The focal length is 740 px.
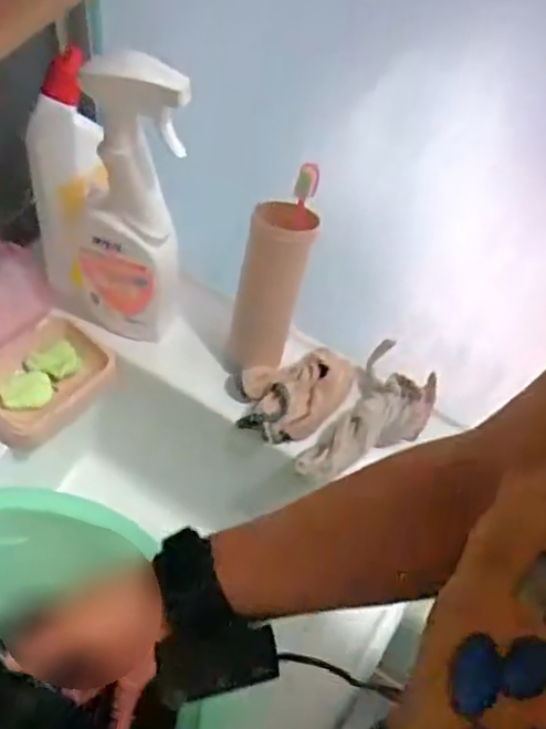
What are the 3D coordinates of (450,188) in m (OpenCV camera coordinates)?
(0.137, -0.137, 0.635)

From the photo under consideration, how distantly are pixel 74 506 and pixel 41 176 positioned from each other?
0.289 meters

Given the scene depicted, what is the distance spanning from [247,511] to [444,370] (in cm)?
23.4

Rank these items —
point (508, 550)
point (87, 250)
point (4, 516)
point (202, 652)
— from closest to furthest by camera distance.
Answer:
point (508, 550) < point (202, 652) < point (4, 516) < point (87, 250)

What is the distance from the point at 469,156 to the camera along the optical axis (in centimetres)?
60.9

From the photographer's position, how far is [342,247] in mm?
687

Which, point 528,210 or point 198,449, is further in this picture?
point 198,449

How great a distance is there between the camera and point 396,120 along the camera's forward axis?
594 millimetres

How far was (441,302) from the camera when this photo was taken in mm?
703

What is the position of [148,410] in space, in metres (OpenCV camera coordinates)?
(-0.124, 0.047, 0.727)

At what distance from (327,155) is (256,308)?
0.158 meters

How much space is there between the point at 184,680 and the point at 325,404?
32.1 centimetres

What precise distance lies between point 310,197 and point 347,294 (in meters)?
0.104

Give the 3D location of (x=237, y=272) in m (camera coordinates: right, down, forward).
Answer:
(-0.037, -0.084, 0.710)

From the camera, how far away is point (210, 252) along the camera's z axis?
697 mm

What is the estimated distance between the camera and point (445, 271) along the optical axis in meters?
0.685

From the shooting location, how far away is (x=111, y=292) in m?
0.705

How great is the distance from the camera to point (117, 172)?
589 mm

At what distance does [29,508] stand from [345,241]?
0.359m

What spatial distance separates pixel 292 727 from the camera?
0.508 m

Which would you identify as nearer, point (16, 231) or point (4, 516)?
point (4, 516)

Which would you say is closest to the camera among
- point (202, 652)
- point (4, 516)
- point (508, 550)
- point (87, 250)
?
point (508, 550)

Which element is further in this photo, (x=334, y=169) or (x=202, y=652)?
(x=334, y=169)
